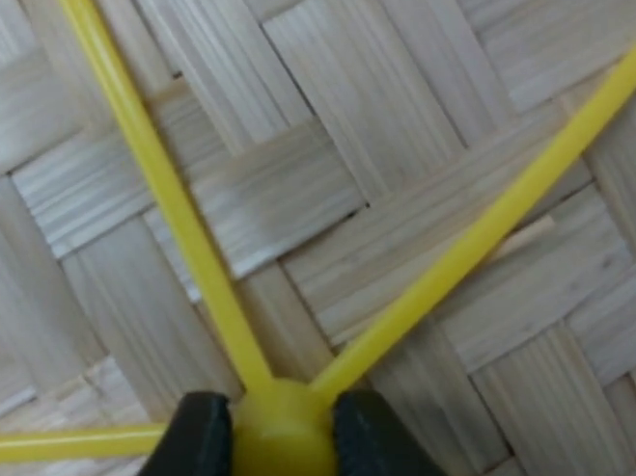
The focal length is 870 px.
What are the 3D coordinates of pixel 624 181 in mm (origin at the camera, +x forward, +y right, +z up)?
(134, 45, 8)

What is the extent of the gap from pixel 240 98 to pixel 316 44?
0.52 inches

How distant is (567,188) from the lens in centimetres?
13.2

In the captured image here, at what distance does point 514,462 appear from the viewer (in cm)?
13.0

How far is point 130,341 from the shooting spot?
0.124 meters

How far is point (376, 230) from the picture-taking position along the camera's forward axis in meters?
0.128

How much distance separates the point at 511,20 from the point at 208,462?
0.077m

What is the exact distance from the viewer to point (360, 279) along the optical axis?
12.8 cm

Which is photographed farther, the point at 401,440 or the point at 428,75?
the point at 428,75

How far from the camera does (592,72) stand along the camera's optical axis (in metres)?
0.131

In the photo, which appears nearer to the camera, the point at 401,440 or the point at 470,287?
the point at 401,440

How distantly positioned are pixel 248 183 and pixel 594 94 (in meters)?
0.052

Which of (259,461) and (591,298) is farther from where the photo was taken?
(591,298)

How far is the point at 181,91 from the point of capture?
124mm

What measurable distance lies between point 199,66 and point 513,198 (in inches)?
1.95

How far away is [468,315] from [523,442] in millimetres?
20

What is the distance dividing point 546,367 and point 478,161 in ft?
0.104

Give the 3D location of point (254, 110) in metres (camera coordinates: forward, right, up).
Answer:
(0.125, -0.009, 0.018)

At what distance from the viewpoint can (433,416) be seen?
130 mm

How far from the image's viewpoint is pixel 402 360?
129 mm

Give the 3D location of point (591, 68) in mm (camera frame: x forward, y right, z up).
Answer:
(131, 40, 25)
